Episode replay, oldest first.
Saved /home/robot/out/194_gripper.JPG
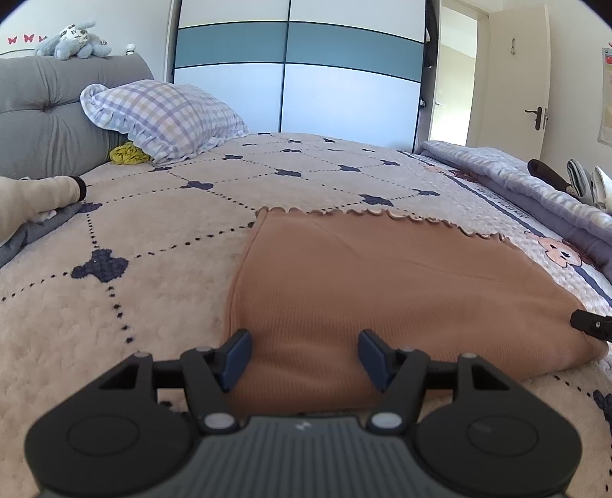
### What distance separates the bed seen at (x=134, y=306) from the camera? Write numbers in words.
one hundred eighty-five millimetres

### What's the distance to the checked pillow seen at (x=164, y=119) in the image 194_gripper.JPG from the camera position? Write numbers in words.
six hundred thirty-three millimetres

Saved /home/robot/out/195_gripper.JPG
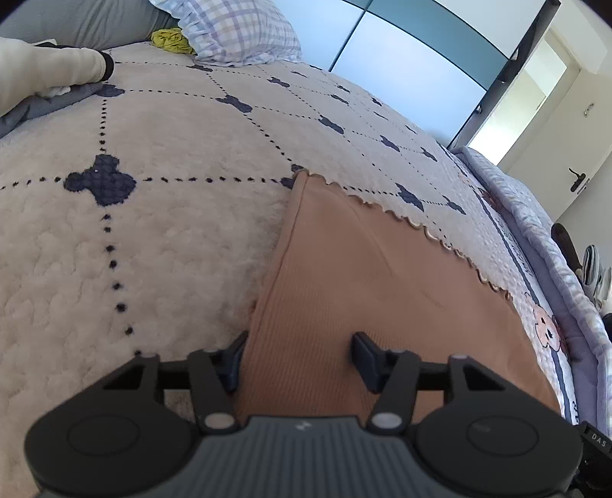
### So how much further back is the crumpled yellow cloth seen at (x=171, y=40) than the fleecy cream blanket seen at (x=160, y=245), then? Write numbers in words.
three hundred seventeen millimetres

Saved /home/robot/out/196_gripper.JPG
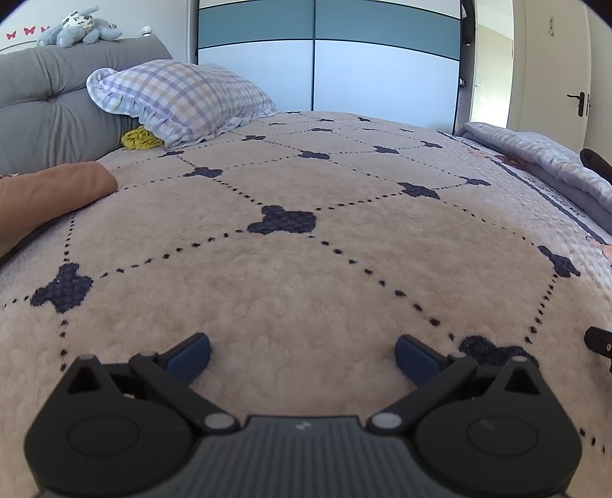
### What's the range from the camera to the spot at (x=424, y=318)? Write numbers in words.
one hundred fifty-five millimetres

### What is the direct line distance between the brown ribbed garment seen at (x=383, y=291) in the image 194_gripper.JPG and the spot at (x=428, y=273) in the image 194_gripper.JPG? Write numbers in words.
sixty millimetres

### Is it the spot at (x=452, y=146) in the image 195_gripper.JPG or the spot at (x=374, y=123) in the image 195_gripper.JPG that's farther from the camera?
the spot at (x=452, y=146) in the image 195_gripper.JPG

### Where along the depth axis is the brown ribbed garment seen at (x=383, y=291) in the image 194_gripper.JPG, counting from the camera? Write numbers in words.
one hundred eighty-three millimetres

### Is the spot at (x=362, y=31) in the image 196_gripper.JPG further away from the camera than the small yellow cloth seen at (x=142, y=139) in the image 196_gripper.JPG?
yes

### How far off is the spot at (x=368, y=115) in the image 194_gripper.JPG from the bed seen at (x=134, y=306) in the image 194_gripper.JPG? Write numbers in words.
one thousand seven hundred seventy-one millimetres

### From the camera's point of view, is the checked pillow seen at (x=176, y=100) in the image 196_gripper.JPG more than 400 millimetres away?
yes

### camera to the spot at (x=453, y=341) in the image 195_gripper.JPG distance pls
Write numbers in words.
two hundred eight millimetres

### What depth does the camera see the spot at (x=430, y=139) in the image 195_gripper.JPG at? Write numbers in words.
one thousand twenty-five millimetres

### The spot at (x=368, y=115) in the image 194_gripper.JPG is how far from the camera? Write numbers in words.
one thousand five hundred fifty-seven millimetres

